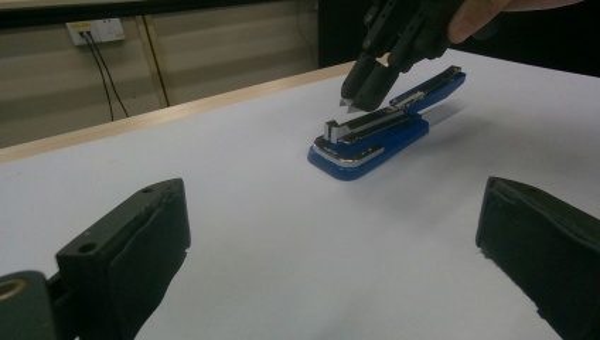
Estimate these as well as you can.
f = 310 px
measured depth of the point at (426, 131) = 0.318 m
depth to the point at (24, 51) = 1.034 m
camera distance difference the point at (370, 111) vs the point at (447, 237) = 0.054 m
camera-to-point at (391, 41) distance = 0.257 m
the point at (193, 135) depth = 0.333 m
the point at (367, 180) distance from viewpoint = 0.259 m
